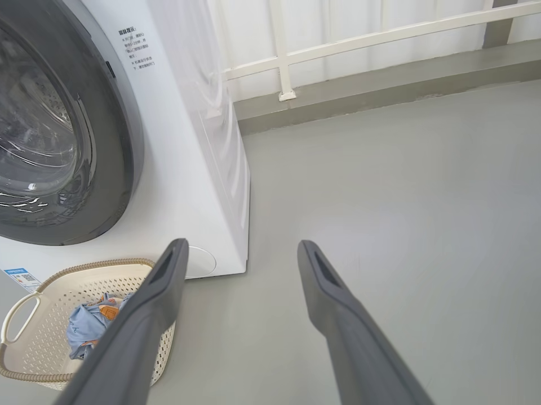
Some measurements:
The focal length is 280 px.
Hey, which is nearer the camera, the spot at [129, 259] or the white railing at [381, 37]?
spot at [129, 259]
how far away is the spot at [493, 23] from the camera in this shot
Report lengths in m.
1.131
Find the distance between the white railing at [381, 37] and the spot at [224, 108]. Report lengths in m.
0.805
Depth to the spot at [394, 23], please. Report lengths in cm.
108.2
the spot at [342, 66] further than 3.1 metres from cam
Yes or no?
No
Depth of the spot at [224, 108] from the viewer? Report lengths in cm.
60.6
